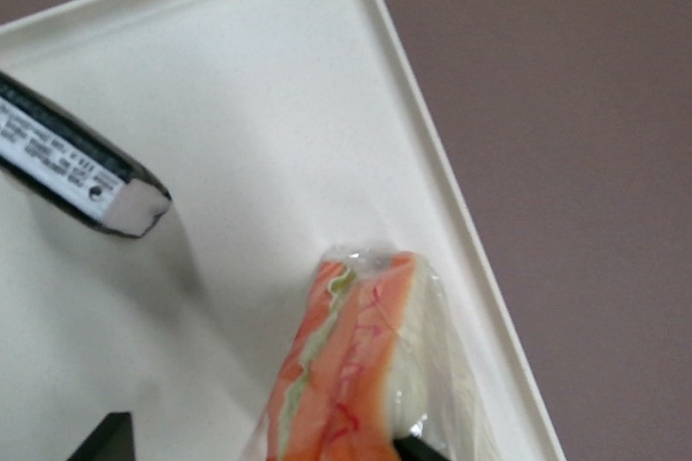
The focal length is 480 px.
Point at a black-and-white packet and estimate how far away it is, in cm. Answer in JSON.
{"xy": [46, 141], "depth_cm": 15.7}
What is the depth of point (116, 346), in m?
0.21
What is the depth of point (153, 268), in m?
0.21
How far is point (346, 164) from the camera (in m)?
0.22
